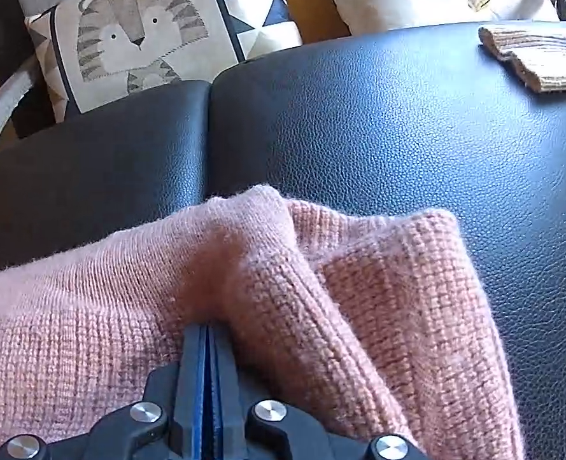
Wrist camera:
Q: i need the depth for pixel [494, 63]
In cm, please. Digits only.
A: 23.5
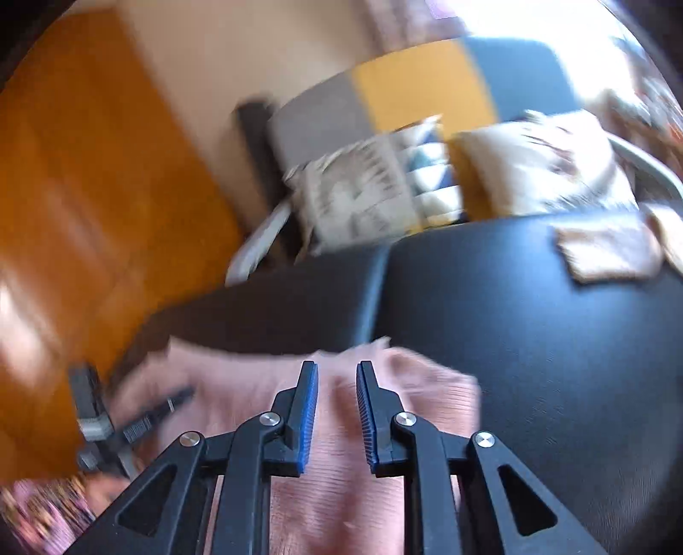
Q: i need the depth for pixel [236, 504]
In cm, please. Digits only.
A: 4.3
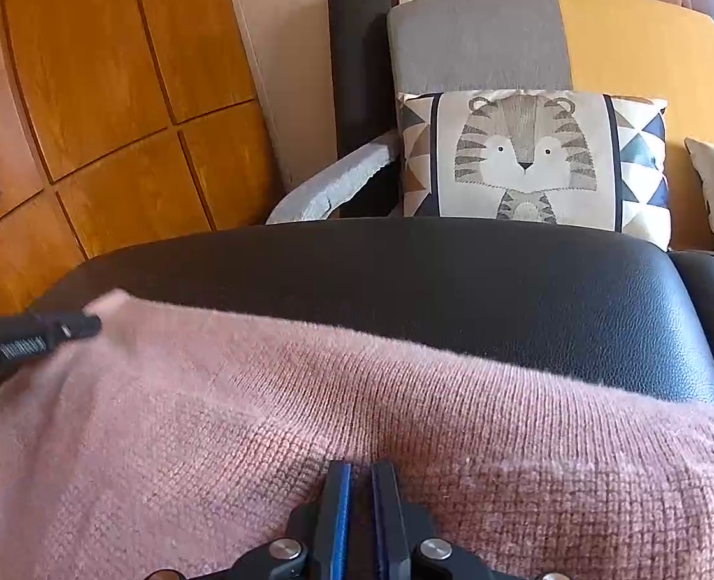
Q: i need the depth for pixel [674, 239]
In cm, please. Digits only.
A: 53.5
